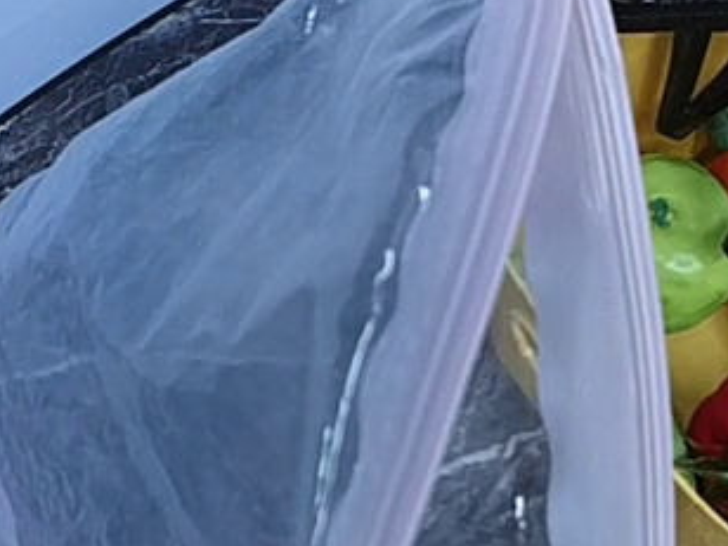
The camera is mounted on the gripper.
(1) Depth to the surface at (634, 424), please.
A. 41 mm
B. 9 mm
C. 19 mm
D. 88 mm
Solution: D. 88 mm
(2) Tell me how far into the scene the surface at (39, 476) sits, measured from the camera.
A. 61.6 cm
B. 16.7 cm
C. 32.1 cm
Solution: C. 32.1 cm
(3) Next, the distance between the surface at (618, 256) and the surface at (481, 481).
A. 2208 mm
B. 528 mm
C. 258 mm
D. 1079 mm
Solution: C. 258 mm
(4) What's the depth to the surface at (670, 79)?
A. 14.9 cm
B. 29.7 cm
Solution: B. 29.7 cm
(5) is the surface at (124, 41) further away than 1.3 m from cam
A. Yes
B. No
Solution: B. No
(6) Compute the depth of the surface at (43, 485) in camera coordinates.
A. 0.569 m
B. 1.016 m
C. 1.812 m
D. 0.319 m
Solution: D. 0.319 m
